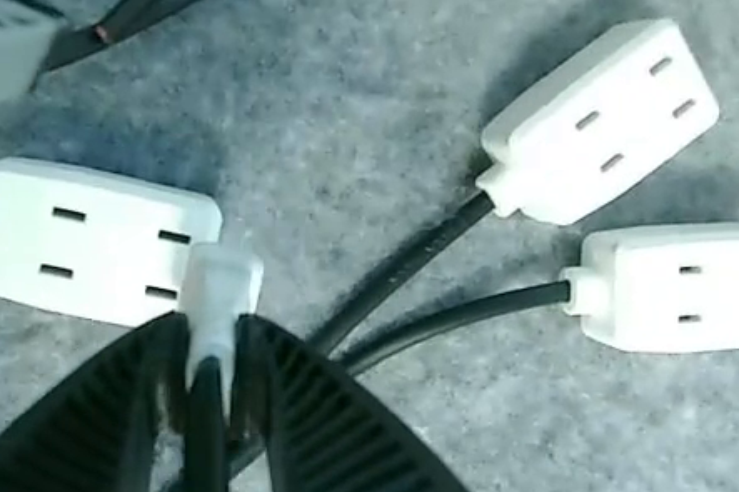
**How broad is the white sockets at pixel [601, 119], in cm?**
~3.4 centimeters.

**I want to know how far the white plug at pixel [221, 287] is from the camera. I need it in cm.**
~14.0 centimeters.

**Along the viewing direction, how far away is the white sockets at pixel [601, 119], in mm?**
~179 millimeters.

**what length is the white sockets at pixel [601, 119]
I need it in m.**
~0.059 meters.

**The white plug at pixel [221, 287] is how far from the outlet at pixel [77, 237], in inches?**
~1.6 inches.

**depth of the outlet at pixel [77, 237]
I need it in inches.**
~6.4 inches.

